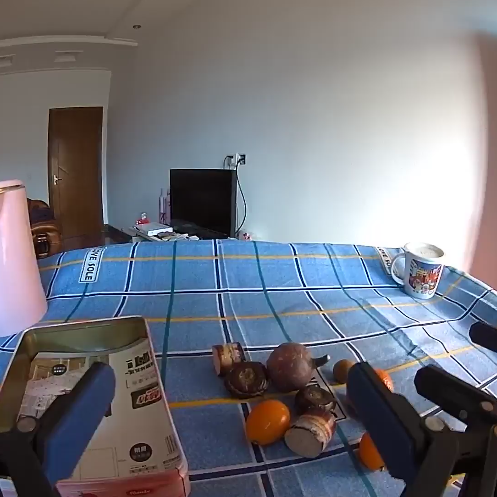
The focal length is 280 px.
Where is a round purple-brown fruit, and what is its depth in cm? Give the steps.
Pixel: (288, 366)
Edges: (274, 386), (306, 348)
Size in the image = √((306 - 274)² + (386 - 348)²) = 50 px
Real size ≈ 4.7 cm
Distance = focal length × real size / size in the image = 280 × 4.7 / 50 = 26.3 cm
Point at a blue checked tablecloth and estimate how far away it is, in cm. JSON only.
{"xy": [283, 292], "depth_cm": 47.7}
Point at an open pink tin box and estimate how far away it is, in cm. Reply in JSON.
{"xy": [129, 433], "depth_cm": 20.3}
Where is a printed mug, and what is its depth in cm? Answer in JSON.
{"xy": [423, 268], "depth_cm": 45.1}
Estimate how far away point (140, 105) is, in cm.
265.7
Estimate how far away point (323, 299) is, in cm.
46.0
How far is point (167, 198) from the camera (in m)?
2.396
